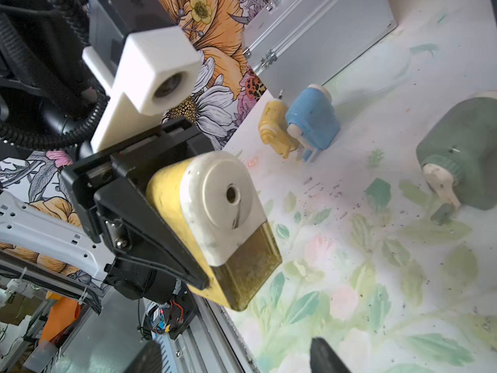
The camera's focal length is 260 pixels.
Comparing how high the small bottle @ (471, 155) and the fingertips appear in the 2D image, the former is higher.
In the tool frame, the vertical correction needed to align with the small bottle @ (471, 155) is 2.5 centimeters up.
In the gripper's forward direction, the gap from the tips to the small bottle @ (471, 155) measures 14.8 centimeters.
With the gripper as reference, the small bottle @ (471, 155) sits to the right.
